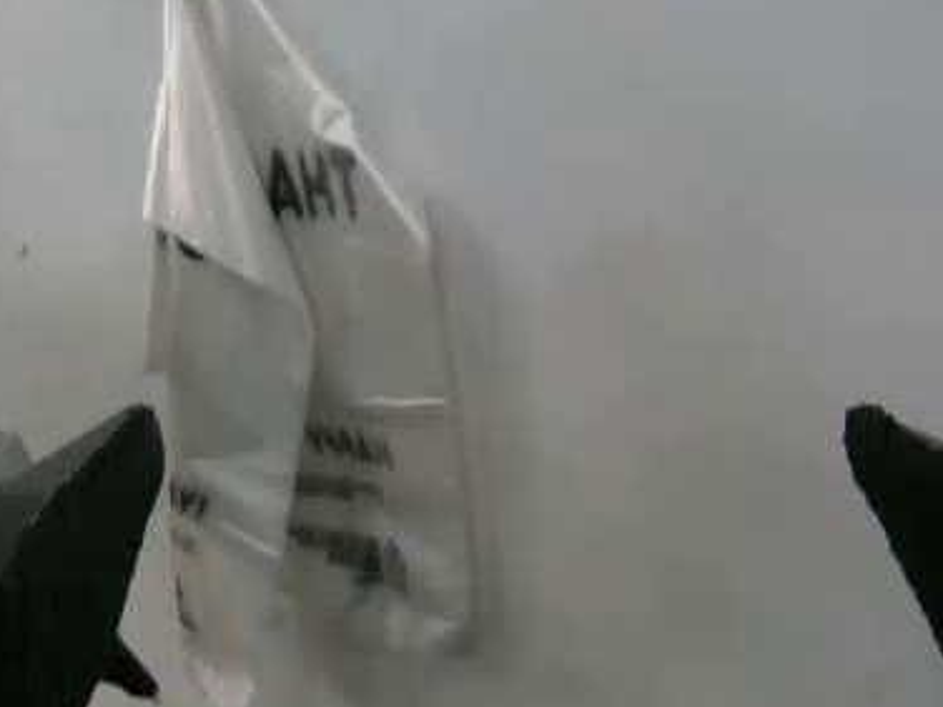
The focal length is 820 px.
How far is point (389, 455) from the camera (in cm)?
53.9
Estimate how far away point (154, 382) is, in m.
0.619
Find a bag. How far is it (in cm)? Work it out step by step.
Position in the image: (299, 324)
Endpoints: (154, 299), (433, 267)
Apparent span = sqrt((433 - 154)**2 + (299 - 267)**2) = 281 px
Physical span ~ 18.3 cm
Depth = focal length * physical span / apparent span = 820 * 18.3 / 281 = 53.4 cm
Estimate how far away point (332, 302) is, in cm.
51.7
